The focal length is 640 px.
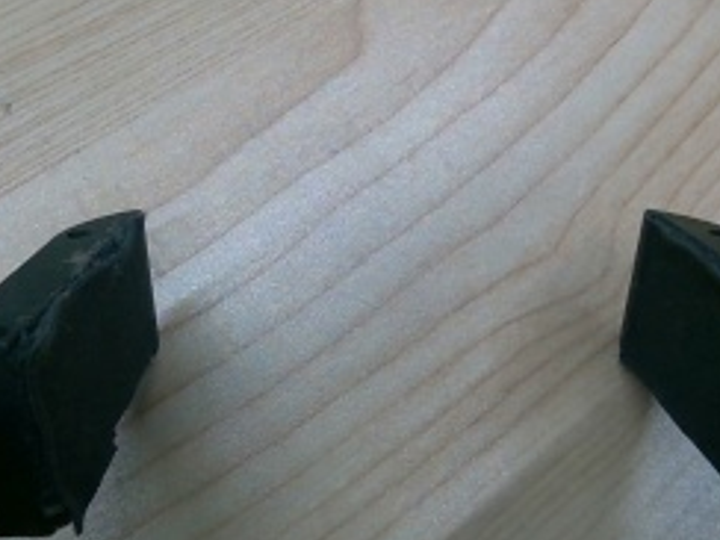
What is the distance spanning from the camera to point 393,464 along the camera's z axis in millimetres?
94

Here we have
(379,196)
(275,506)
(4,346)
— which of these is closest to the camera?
(4,346)

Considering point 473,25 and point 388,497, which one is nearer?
point 388,497

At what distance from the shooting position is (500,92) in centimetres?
12.4

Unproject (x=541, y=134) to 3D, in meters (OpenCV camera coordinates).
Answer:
(0.034, -0.025, 0.120)

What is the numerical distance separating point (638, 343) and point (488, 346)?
0.072ft

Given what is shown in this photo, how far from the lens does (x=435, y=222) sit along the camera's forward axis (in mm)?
111

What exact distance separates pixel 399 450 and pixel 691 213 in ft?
0.219

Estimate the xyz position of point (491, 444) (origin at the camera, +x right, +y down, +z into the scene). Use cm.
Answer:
(1.9, 2.6, 9.6)

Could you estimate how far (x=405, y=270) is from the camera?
10.8cm

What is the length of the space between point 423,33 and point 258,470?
8.9 cm

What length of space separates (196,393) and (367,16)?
3.26 inches

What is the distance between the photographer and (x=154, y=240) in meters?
0.109

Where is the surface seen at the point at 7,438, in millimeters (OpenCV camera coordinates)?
(-35, 17, 63)

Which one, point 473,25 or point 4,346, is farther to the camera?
point 473,25

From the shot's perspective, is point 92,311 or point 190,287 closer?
point 92,311

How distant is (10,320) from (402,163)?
0.072 m

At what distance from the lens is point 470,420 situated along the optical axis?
0.319 ft

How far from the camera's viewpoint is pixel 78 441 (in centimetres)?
7.0

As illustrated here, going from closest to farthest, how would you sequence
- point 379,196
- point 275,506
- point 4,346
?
point 4,346 → point 275,506 → point 379,196

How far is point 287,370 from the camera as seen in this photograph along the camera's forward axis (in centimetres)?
10.0

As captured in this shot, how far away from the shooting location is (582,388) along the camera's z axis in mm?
100
